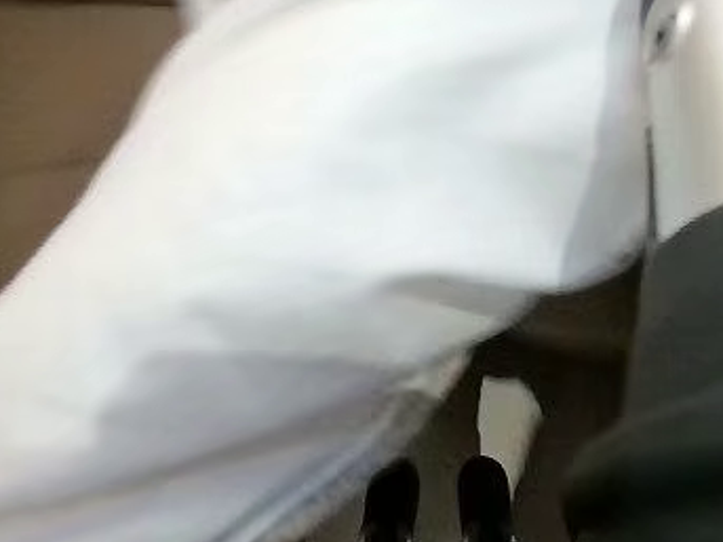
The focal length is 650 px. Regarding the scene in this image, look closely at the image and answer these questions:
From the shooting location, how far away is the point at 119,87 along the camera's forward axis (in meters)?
0.520

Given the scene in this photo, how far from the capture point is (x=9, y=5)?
1.883 feet

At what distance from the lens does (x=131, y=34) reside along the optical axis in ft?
1.792

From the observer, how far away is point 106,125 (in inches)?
19.69
